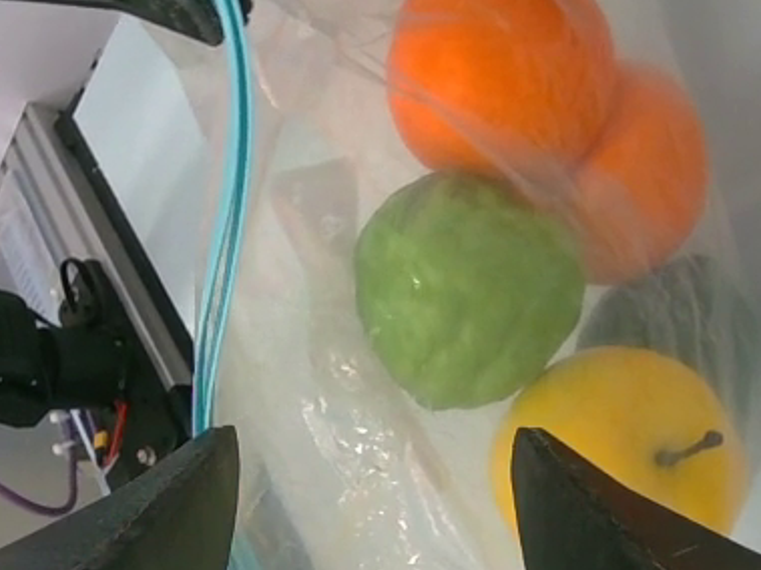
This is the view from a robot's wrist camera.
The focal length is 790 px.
If the image is read out row by row starting from the top, is the orange fruit @ (498, 65) reached after the light green fruit @ (468, 275)?
[a] yes [b] no
-> b
To set a sponge in the opposite half of the image from the orange fruit @ (498, 65), should the robot put it in the right or left half?
[a] left [b] right
-> a
Should the camera pan left to bring the orange fruit @ (498, 65) to the centre of the shot?
[a] no [b] yes
-> a
